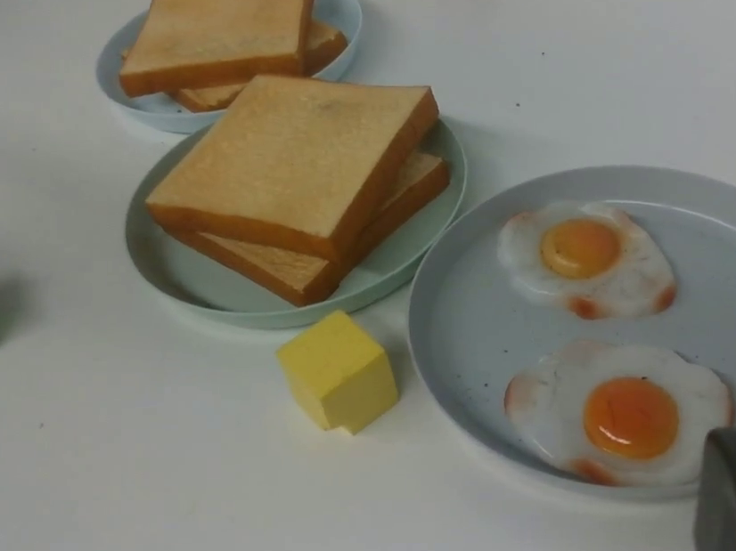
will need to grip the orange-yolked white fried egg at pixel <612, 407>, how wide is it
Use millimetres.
89 mm.

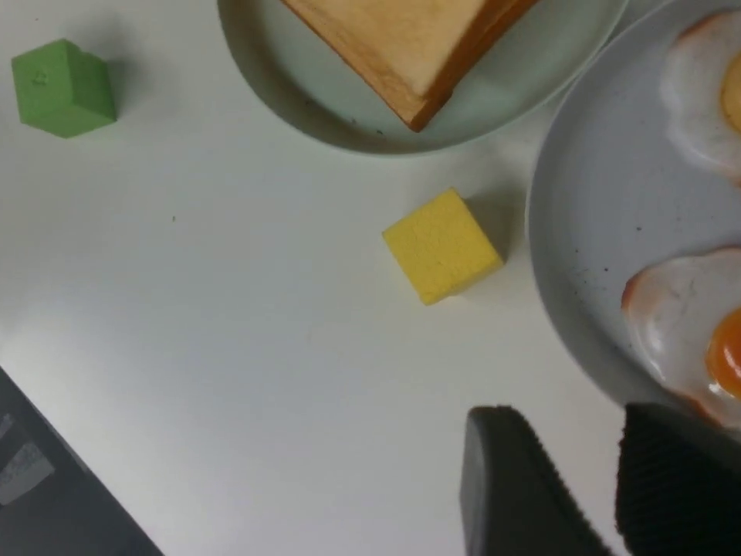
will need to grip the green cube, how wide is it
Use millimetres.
47 mm.

